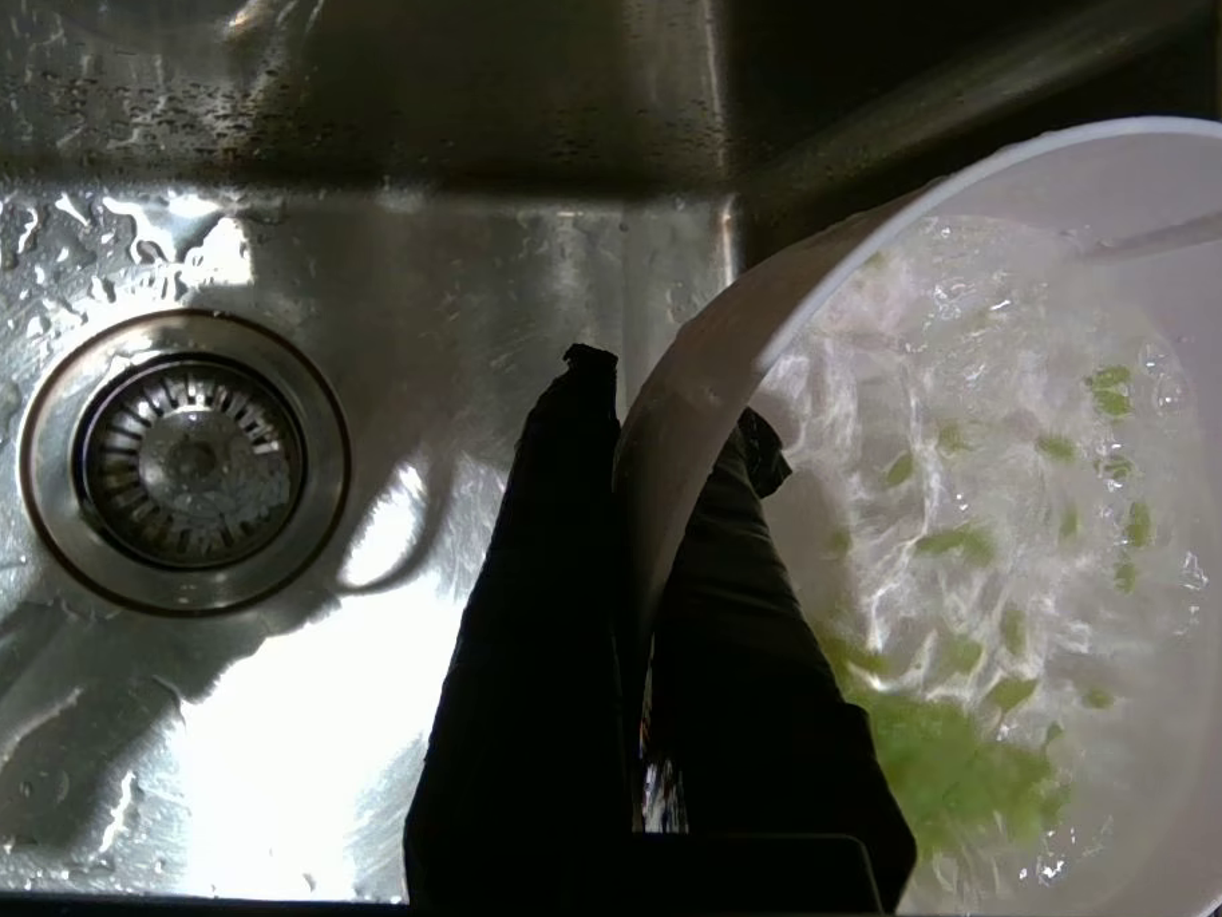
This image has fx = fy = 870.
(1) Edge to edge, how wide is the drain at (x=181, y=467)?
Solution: I'd say 11.3 cm.
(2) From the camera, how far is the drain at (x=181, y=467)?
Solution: It's roughly 32.6 cm from the lens.
